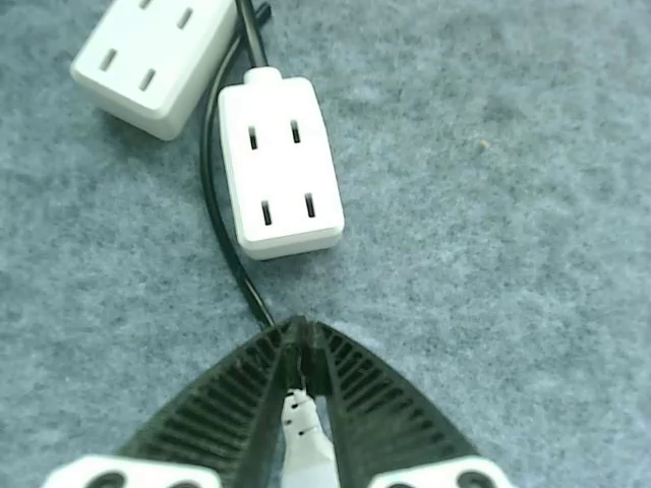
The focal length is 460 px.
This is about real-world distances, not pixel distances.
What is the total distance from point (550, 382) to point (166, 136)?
5.47 inches

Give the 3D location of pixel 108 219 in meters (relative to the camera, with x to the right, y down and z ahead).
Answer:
(-0.070, -0.008, 0.141)

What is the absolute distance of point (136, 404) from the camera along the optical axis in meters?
0.13

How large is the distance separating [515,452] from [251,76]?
0.14 metres

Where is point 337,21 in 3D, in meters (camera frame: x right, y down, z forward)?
(0.000, -0.077, 0.158)

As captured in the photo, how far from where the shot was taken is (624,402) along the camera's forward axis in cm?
13.9

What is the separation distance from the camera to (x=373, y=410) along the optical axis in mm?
91

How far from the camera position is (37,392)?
0.13m

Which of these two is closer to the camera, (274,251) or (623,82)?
(274,251)

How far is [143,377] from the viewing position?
0.434 feet

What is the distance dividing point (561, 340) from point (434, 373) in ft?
0.13

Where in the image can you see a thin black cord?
[219,233]

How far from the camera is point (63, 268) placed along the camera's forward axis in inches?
5.38

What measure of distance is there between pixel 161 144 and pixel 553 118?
0.13m

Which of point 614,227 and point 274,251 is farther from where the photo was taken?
point 614,227

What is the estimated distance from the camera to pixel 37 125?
0.475ft

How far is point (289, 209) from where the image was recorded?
12.4 centimetres
